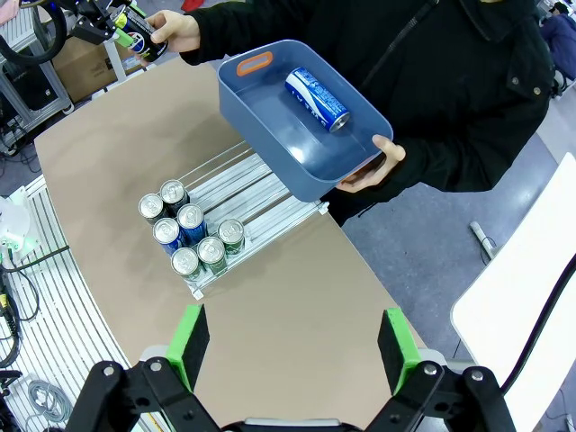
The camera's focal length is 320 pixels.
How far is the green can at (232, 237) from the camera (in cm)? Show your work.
True span: about 4.6 cm
Edges: (220, 237), (244, 237)
Apparent span = 244 - 220 = 24 px
Depth = focal length * true span / apparent span = 320 * 4.6 / 24 = 61.3 cm
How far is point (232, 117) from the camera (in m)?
0.55
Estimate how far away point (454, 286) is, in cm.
178.1
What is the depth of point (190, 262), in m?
0.58
